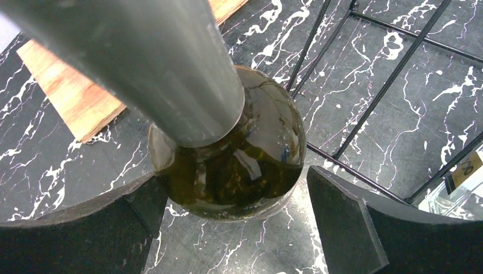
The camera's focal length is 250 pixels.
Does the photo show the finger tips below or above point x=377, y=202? above
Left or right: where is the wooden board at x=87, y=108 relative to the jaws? left
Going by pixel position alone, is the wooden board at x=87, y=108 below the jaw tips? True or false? false
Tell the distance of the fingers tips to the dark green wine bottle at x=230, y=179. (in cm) approximately 5.8 centimeters
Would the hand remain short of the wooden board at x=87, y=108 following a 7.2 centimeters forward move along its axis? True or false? true
